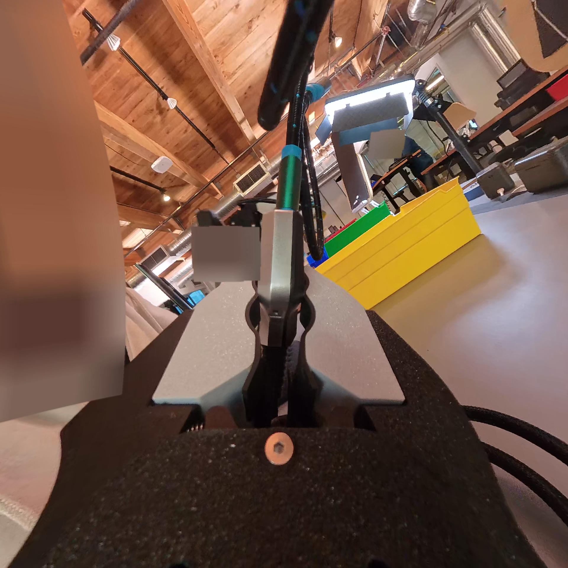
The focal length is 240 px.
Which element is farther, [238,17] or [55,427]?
[238,17]

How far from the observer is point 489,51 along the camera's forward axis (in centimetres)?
407.8

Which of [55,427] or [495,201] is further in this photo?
[495,201]

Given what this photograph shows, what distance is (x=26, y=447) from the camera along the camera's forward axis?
179mm

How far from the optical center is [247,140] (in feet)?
14.899

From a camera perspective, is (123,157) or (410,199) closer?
(123,157)

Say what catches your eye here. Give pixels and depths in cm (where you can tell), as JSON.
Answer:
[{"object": "grey metal switch", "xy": [275, 261], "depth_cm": 9.0}, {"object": "yellow bin", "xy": [399, 236], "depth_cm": 39.8}, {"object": "lit lamp panel", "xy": [368, 98], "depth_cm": 76.1}, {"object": "green plug", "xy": [287, 184], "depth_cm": 10.4}, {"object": "green bin", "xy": [353, 230]}, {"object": "grey table", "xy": [491, 307], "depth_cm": 22.7}]

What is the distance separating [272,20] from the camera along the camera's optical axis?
289.5cm

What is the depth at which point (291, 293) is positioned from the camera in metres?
0.091

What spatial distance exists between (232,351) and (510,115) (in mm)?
2756

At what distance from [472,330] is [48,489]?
1.156ft

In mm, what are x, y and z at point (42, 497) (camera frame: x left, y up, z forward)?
(160, -142, 158)

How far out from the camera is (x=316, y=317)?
0.091 m

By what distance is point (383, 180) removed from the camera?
419.3cm

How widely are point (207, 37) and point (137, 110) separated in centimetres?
113.3

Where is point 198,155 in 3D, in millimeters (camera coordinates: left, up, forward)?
(1504, 2252, 4185)

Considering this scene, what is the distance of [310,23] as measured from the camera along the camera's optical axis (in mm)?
65

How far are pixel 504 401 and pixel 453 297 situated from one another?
0.547 feet
